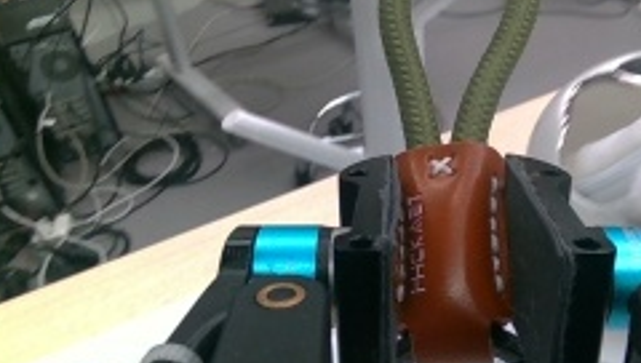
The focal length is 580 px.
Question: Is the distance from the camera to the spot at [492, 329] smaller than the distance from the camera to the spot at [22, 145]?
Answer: Yes.

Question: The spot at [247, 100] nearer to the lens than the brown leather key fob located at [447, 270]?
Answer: No.

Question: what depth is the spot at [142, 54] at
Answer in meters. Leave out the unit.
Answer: 1.96

